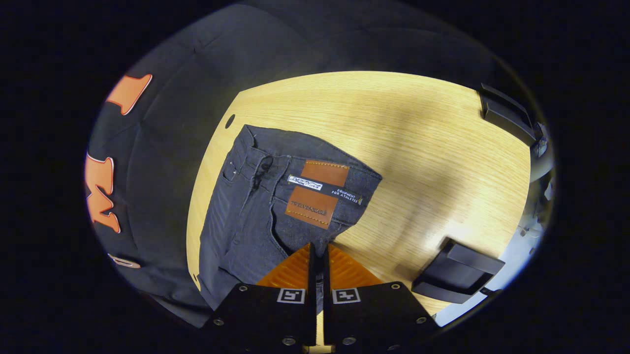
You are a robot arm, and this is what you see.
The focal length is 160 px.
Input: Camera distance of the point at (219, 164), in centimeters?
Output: The camera is 35.0 centimeters from the point at (219, 164).
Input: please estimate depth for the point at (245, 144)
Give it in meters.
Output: 0.258 meters or so.
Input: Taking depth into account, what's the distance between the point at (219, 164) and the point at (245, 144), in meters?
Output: About 0.154 meters.
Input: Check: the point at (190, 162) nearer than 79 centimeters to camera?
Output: yes
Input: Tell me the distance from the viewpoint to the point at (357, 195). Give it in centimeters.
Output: 12.6 centimeters or so.
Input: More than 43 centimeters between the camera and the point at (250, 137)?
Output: no
